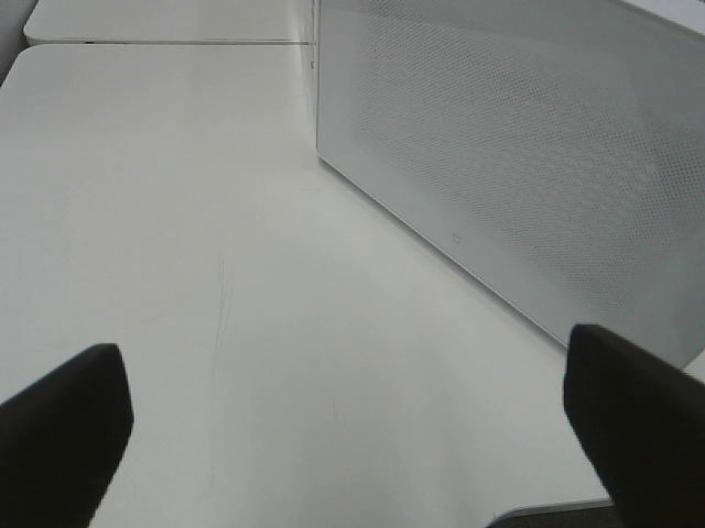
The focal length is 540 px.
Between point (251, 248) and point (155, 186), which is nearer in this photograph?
point (251, 248)

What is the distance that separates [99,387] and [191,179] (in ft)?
1.43

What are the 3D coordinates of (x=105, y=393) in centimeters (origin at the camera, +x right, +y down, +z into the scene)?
(-4.9, 3.1, 10.9)

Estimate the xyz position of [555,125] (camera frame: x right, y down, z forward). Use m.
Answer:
(0.121, -0.067, 0.322)

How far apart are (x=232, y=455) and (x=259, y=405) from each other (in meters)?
0.04

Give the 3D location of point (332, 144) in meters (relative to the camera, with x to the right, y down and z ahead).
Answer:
(-0.017, -0.090, 0.508)

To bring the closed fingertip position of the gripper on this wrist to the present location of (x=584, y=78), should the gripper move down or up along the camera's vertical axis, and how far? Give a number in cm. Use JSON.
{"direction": "up", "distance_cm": 11.9}

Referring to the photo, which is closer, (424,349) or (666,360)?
(666,360)

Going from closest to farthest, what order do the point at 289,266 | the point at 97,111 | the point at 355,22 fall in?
the point at 355,22 → the point at 289,266 → the point at 97,111

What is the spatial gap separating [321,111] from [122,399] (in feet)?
1.33

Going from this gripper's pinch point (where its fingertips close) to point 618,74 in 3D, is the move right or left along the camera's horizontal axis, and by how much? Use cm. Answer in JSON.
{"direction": "right", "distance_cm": 13.7}

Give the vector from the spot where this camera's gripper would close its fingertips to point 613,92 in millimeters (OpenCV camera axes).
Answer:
(138, -109, 167)

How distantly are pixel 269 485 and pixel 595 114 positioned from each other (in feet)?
0.96

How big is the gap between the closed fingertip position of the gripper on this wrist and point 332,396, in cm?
27.5

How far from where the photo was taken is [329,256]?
468 millimetres

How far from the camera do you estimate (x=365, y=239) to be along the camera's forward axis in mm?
483

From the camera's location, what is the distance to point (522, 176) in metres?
0.36

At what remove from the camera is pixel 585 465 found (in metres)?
0.36

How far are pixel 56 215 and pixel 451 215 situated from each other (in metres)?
0.34

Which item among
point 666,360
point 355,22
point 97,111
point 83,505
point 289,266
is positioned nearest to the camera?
point 83,505

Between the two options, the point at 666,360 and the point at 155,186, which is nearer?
the point at 666,360

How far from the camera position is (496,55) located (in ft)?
1.08

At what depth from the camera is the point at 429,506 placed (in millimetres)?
339

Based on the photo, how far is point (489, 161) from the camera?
373mm

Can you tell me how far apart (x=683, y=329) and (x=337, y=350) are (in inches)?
8.83

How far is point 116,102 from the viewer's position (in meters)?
0.60

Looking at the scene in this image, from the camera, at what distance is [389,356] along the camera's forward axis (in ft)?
1.33
